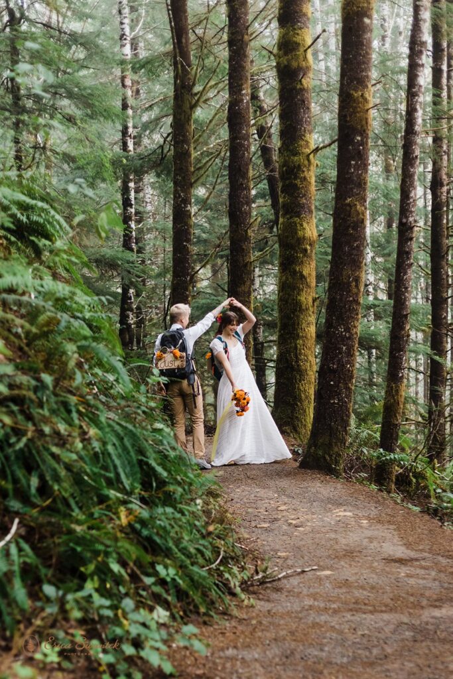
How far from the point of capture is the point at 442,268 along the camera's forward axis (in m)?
14.0

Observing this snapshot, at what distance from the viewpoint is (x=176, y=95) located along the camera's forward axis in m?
12.7

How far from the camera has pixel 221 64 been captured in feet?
51.5

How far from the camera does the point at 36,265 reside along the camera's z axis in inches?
168

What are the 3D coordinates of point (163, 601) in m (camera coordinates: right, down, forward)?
(-0.36, 1.48, 3.29)

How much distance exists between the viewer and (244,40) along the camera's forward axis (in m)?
12.2

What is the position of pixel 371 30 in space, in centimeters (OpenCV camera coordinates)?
(204, -436, 823)

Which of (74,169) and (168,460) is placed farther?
(74,169)

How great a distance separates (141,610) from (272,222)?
16.9 m

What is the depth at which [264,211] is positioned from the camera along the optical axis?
18.5 meters

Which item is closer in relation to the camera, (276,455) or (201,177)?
(276,455)

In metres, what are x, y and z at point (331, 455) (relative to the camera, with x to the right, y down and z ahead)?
(1.50, 1.67, 8.37)

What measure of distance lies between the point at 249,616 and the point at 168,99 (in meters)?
16.8

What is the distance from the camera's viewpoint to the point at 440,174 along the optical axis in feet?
46.5

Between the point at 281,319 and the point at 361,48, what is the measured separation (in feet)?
15.2

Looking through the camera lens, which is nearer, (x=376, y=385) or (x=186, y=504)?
(x=186, y=504)

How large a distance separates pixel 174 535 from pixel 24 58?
1213 cm

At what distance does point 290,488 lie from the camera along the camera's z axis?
7.61 metres

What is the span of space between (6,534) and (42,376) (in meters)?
0.87

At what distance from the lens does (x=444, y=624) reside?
152 inches

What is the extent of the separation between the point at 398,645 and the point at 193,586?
49.9 inches

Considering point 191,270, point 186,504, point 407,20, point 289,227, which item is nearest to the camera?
point 186,504

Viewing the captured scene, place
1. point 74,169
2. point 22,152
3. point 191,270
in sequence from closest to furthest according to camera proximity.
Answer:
point 22,152 → point 191,270 → point 74,169
